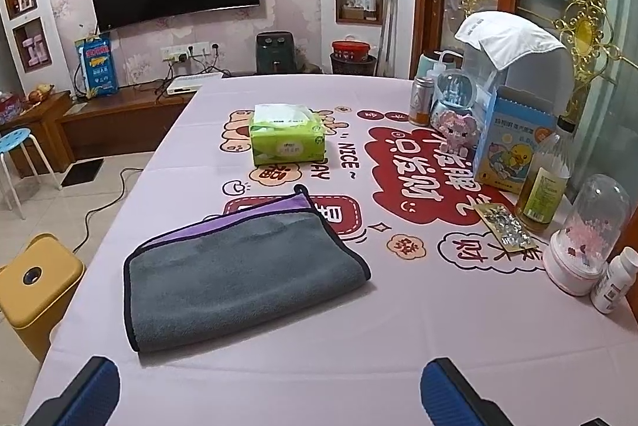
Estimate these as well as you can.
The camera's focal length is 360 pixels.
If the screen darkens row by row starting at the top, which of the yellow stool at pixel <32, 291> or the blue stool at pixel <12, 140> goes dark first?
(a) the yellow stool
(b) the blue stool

b

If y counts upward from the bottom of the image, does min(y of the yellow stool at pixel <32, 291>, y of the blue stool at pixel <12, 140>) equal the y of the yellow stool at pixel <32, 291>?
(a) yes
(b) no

a

